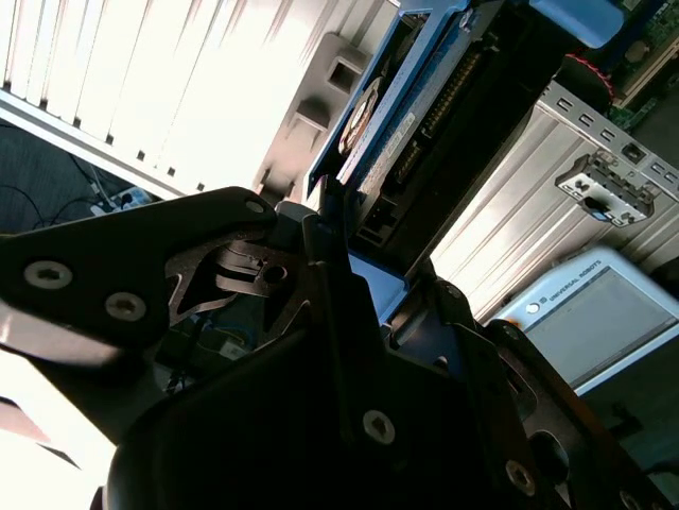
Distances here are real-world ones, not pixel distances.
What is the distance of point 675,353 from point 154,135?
6.979ft

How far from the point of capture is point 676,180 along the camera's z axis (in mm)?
328

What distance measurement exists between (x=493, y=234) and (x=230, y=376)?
0.542 metres

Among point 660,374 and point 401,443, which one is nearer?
point 401,443

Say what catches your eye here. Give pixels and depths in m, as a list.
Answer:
- disk (424, 106): 0.122 m

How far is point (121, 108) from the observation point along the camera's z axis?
1.599 feet

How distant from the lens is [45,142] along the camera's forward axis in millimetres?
1367

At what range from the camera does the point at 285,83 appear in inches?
18.34

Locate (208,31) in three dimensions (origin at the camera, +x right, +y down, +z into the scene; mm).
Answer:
(-136, -233, 439)

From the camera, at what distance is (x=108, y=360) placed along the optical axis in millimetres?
66

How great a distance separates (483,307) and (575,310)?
123mm

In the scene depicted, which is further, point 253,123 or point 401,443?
point 253,123

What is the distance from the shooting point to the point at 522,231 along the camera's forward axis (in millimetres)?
555

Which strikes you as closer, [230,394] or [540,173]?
[230,394]

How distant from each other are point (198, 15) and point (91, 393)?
18.31 inches

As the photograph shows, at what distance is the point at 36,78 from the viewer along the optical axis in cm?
47.1

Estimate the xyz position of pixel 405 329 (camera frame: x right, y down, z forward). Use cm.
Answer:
(2.1, 2.4, 13.2)

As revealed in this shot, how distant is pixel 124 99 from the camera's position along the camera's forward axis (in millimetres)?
481
